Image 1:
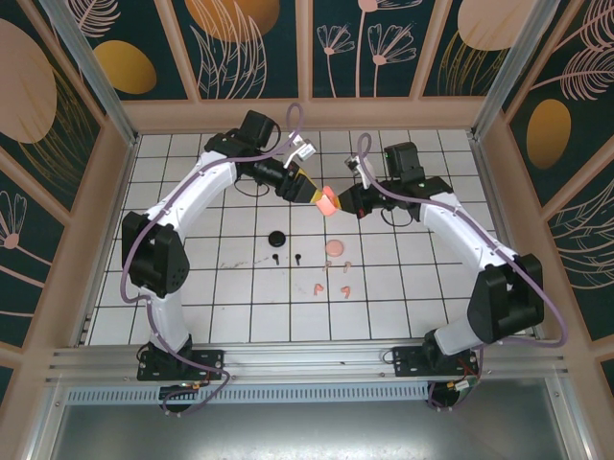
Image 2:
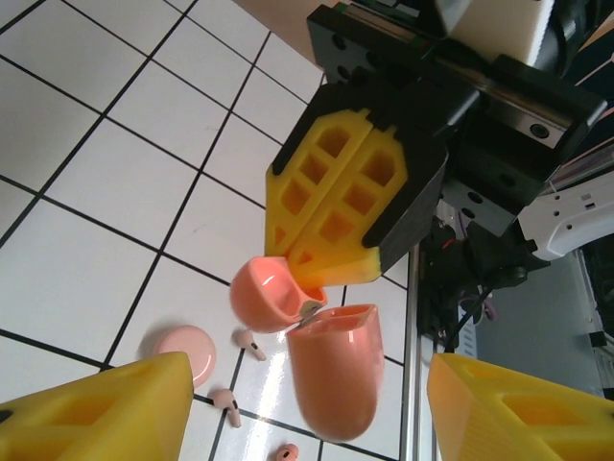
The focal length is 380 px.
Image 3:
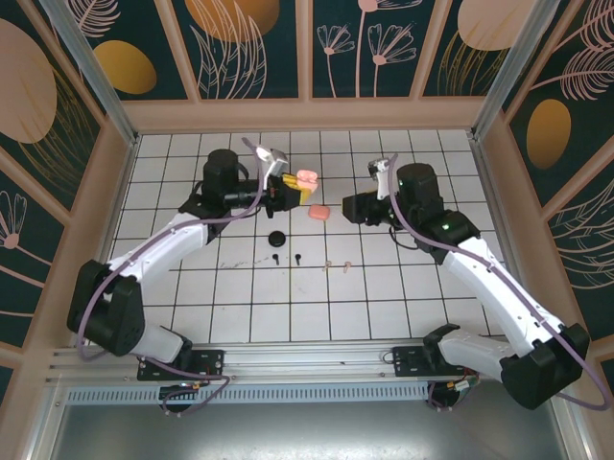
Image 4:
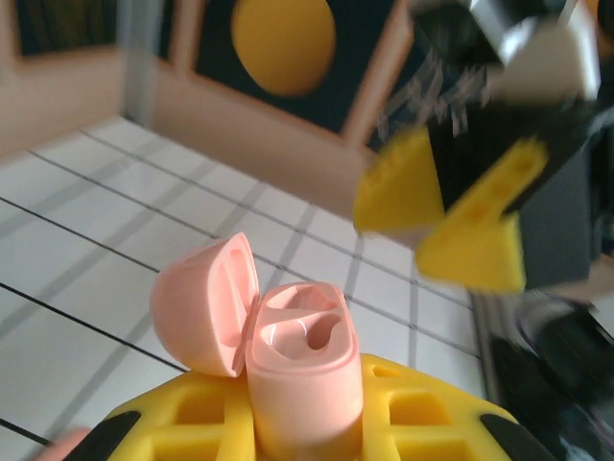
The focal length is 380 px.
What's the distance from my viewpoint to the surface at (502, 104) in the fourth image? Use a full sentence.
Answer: The range from the camera to the surface at (502, 104) in the fourth image is 0.182 m.
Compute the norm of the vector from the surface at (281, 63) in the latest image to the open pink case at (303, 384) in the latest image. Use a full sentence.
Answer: A straight line from the surface at (281, 63) in the latest image to the open pink case at (303, 384) in the latest image would be 0.677 m long.
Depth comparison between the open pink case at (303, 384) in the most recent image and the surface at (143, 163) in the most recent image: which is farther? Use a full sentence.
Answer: Measured from the camera, the farther of the open pink case at (303, 384) in the most recent image and the surface at (143, 163) in the most recent image is the surface at (143, 163) in the most recent image.
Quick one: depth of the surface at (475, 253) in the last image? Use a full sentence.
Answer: The estimated depth of the surface at (475, 253) in the last image from the camera is 0.140 m.
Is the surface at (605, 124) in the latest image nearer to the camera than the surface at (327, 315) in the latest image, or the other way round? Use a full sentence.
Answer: Between the surface at (327, 315) in the latest image and the surface at (605, 124) in the latest image, the one that comes first in depth is the surface at (327, 315) in the latest image.
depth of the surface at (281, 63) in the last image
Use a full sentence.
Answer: The surface at (281, 63) in the last image has a depth from the camera of 0.656 m.
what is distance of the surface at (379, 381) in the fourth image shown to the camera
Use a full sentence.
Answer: The surface at (379, 381) in the fourth image shown appears at a camera distance of 0.074 m.
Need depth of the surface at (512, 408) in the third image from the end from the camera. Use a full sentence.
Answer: Relative to the camera, the surface at (512, 408) in the third image from the end sits at a depth of 0.066 m.
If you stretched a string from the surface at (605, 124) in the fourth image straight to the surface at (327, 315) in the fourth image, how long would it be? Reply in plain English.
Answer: Straight-line distance, the surface at (605, 124) in the fourth image to the surface at (327, 315) in the fourth image: 0.132 m.
